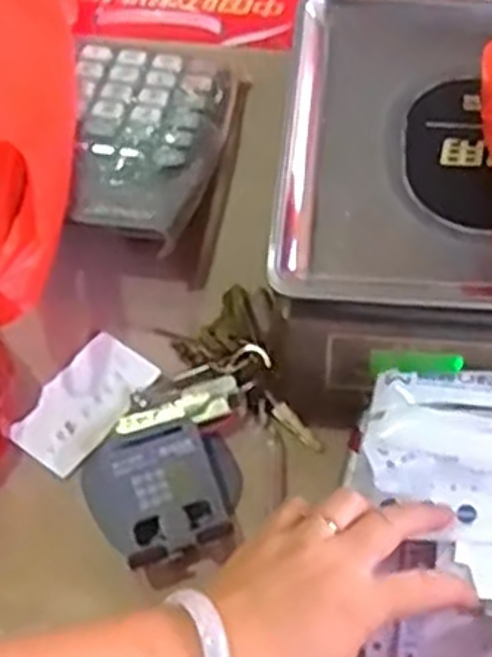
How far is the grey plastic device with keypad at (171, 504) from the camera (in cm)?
51.7
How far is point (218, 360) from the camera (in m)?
0.557
